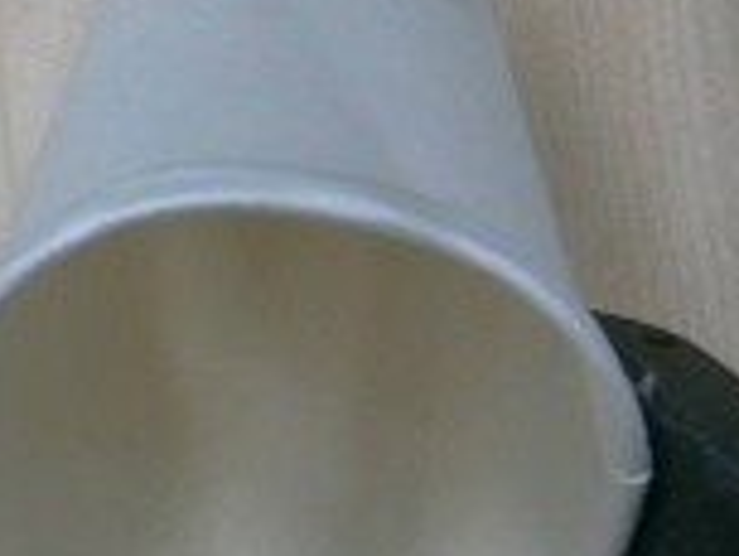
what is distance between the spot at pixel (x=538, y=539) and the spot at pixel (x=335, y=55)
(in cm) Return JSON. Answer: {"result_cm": 3.8}
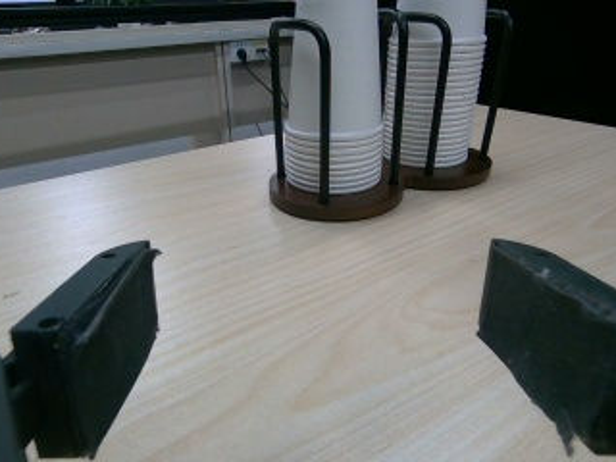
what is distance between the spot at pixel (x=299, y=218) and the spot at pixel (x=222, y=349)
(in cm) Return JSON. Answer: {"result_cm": 13.5}
